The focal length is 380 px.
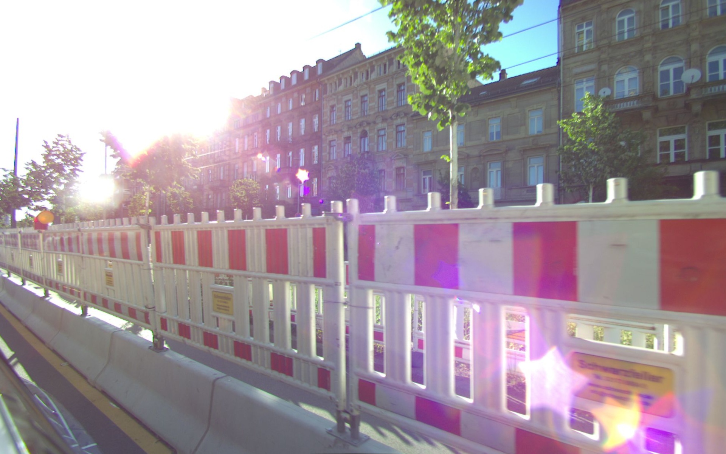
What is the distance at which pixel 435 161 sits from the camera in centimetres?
3243

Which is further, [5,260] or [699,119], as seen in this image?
[699,119]

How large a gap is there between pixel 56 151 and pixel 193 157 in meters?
10.7

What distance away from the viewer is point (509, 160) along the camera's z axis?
28368 millimetres

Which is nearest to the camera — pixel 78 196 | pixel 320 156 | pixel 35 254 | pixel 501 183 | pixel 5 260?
pixel 35 254

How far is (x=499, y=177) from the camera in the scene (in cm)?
2933

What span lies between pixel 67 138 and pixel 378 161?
2445cm

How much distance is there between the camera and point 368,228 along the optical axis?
37.8 metres

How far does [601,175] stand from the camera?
458 inches

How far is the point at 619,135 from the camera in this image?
11879 millimetres

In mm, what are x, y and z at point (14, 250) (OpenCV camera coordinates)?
(-7189, 506, 7899)

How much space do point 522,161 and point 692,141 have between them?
9338mm

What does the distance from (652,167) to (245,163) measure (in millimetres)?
45661

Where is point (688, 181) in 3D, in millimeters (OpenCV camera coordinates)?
(18882, -2456, 21525)

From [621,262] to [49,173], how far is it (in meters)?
23.7

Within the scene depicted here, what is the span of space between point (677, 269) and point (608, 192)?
4860 millimetres

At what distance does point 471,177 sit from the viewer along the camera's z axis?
1198 inches

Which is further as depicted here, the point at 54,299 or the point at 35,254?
the point at 54,299

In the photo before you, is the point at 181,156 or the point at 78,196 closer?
the point at 181,156

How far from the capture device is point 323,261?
17.8 m

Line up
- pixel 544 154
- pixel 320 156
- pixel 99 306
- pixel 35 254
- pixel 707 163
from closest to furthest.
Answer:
pixel 35 254 → pixel 99 306 → pixel 707 163 → pixel 544 154 → pixel 320 156

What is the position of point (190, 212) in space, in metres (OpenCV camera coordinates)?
(-14.05, -1.07, 31.74)

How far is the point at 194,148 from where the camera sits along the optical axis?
12219 millimetres
